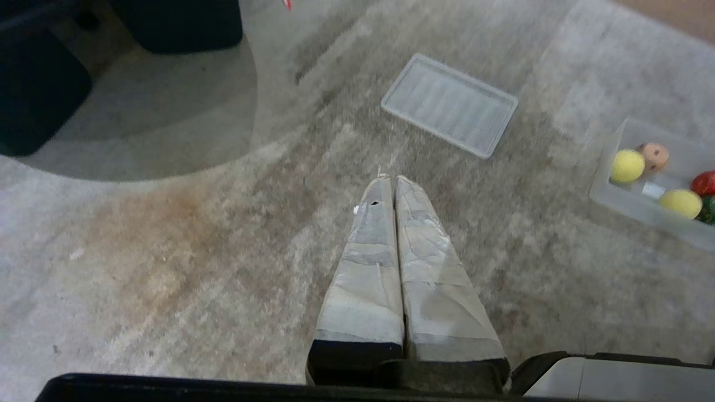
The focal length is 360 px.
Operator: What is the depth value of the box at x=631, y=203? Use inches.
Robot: ~27.9 inches.
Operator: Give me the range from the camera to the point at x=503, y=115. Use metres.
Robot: ~0.803 metres.
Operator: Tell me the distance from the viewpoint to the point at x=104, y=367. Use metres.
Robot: ~0.599 metres.
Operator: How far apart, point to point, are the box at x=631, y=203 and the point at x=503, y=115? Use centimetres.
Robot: ~30.9 centimetres.
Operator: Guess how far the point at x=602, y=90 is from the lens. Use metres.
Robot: ~0.837 metres.
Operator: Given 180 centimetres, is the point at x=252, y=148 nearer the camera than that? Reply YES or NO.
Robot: YES.
